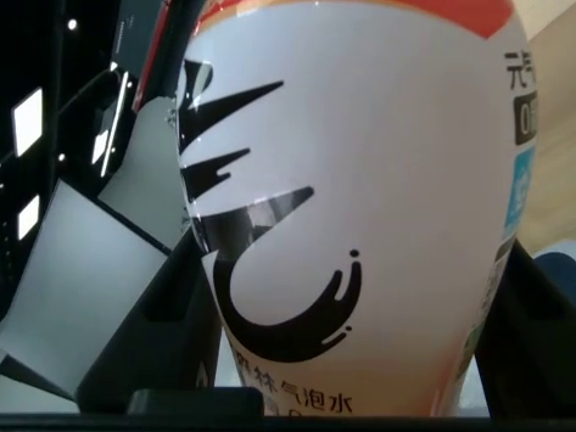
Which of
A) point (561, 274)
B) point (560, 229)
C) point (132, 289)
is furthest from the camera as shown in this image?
point (132, 289)

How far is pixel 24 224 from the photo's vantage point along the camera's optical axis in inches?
157.67

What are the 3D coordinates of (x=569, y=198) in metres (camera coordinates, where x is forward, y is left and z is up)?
(0.257, -0.187, 0.011)

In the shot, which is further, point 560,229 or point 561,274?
point 560,229

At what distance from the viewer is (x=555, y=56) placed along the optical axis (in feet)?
1.132

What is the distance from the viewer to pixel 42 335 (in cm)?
80.2

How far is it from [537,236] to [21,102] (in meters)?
3.879

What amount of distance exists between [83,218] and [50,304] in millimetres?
238

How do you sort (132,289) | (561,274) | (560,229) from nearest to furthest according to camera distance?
1. (561,274)
2. (560,229)
3. (132,289)

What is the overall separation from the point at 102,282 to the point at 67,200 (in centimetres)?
18.4

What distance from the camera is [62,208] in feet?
2.019

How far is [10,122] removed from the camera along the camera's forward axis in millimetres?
3268

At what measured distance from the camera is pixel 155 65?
1.850 m

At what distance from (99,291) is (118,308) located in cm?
4.7

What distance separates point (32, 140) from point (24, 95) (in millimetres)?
445

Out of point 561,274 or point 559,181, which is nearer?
point 561,274

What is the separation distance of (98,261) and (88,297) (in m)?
0.099

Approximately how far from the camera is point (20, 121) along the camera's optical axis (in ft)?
10.999

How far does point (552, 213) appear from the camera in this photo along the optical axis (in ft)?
0.869

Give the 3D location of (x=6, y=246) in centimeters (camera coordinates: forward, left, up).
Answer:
(394.2, 266.2, -28.9)

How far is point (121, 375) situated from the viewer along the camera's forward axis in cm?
6.9

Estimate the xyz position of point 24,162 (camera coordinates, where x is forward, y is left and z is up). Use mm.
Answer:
(3612, 2286, 467)
